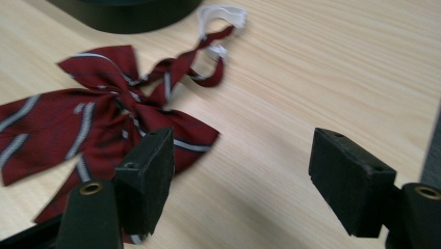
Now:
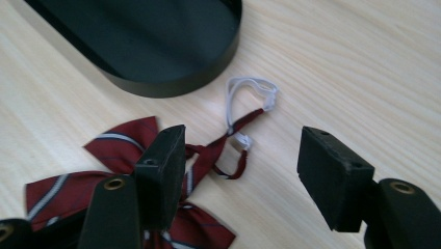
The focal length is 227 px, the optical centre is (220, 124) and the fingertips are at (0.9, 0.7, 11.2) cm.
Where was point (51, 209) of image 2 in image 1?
[20, 128]
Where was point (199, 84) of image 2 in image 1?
[173, 19]
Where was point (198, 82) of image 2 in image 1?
[173, 16]
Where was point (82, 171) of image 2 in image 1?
[55, 91]
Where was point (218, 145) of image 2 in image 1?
[191, 55]
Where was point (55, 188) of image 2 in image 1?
[25, 108]
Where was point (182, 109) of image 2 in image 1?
[158, 40]
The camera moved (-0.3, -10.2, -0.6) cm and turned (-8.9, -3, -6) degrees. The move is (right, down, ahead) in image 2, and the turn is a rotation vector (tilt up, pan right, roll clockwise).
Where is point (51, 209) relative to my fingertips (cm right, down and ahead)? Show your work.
In image 1: (20, 128)
Lens distortion: small
With the camera's turn undone = (20, 128) rotated by (8.9, 3, 6) degrees = (40, 73)
Shift in y = 73 − 209 = -136 px
Pixels from centre = 73 − 124 = -51 px
Depth = (focal length × move down − pixels from centre × move ahead) ÷ shift = (227 × (-10.2) − (-51) × (-0.6)) ÷ (-136) = (-2315.4 − 30.6) ÷ (-136) = -2346 ÷ (-136) = 17.2 cm
Right of the camera ≈ -12.9 cm
Down from the camera ≈ 6.6 cm
From the fingertips = (right, down, depth) − fingertips = (-12.9, 6.6, 17.2) − (0.9, 0.7, 11.2) = (-13.8, 5.9, 6.0) cm
Between the fingers? no
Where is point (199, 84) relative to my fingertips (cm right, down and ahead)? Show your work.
In image 1: (173, 19)
Lens distortion: small
With the camera's turn undone = (173, 19) rotated by (8.9, 3, 6) degrees = (196, -31)
Shift in y = -31 − 84 = -115 px
Pixels from centre = -31 − 124 = -155 px
Depth = (focal length × move down − pixels from centre × move ahead) ÷ shift = (227 × (-10.2) − (-155) × (-0.6)) ÷ (-115) = (-2315.4 − 93) ÷ (-115) = -2408.4 ÷ (-115) = 20.9 cm
Right of the camera = (x − centre x) × depth ÷ focal length = (199 − 220) × 20.9 ÷ 227 = -1.9 cm
Down from the camera = (y − centre y) × depth ÷ focal length = (84 − 124) × 20.9 ÷ 227 = -3.7 cm
From the fingertips = (right, down, depth) − fingertips = (-1.9, -3.7, 20.9) − (0.9, 0.7, 11.2) = (-2.8, -4.4, 9.7) cm
Between the fingers? no
